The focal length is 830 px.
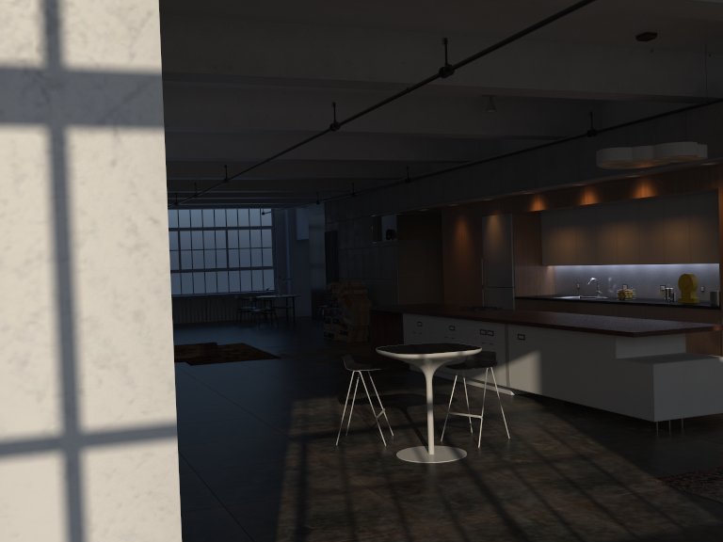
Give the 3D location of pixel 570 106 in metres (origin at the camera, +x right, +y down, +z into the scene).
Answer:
(3.10, -2.43, 12.44)

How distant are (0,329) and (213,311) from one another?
82.3 feet

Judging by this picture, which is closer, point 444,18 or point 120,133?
point 120,133

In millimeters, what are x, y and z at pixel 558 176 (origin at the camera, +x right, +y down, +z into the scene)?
(2804, -1345, 11929)

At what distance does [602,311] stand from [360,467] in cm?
608

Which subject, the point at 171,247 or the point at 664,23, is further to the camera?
the point at 171,247

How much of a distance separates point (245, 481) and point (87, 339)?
530cm

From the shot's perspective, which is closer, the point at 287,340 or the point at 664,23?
the point at 664,23

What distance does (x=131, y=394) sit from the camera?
165 cm

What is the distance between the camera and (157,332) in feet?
5.46

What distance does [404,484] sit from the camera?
6.42 m

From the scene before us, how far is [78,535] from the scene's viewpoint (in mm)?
1606

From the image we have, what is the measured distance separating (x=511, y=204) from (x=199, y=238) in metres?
14.6

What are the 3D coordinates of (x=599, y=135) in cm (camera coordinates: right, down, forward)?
(313, -178, 1107)

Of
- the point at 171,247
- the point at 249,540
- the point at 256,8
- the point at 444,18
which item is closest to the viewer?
the point at 249,540

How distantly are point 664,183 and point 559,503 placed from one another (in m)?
6.13

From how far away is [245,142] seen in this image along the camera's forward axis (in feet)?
44.4

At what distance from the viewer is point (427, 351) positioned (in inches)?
280

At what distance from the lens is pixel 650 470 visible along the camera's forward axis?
6560 mm

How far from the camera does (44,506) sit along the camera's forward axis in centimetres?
158

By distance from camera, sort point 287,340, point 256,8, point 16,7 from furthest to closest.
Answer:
point 287,340 → point 256,8 → point 16,7

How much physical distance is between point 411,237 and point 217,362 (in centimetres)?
509

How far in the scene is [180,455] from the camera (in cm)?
764
